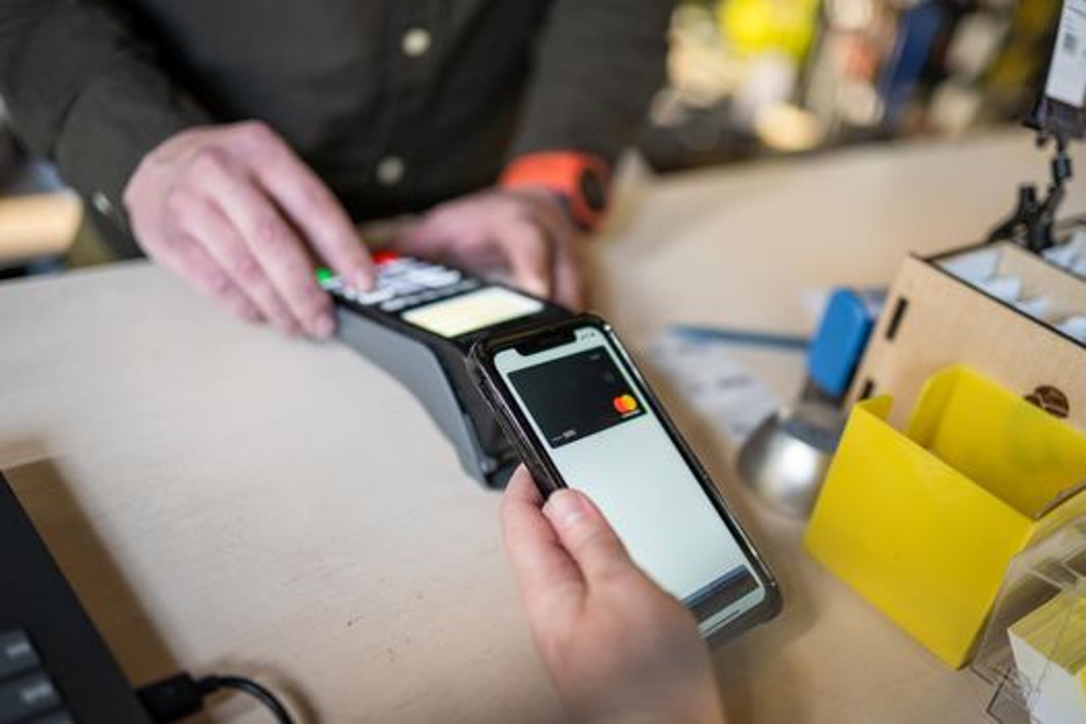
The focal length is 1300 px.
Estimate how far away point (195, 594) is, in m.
0.563
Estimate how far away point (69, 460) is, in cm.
61.6
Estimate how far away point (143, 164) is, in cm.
73.0
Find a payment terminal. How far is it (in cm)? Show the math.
Position in the image: (439, 344)
Endpoints: (375, 255), (518, 462)
Size in pixels = √((518 − 375)² + (462 − 255)²) = 252 px
Real size ≈ 13.0 cm
Depth = focal length × real size ÷ size in pixels = 1300 × 13.0 ÷ 252 = 67.1 cm
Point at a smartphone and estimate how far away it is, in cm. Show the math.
Position in the image: (625, 464)
Endpoints: (509, 336), (762, 621)
Size in pixels = √((762 − 509)² + (621 − 336)²) = 381 px
Real size ≈ 17.1 cm
Depth = focal length × real size ÷ size in pixels = 1300 × 17.1 ÷ 381 = 58.3 cm
